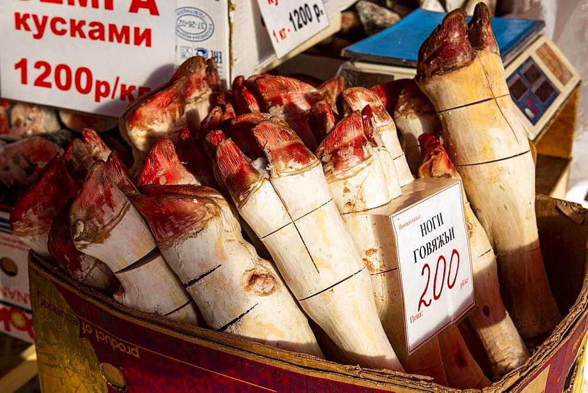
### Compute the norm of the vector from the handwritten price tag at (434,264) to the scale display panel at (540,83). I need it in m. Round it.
~0.48 metres.

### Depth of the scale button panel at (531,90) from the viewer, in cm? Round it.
~121 centimetres.

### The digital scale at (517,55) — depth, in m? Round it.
~1.24 metres.

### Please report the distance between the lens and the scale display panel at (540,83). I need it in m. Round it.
~1.24 metres.

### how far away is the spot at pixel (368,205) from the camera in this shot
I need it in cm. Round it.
~85 centimetres.

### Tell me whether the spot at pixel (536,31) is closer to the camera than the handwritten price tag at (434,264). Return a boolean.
False

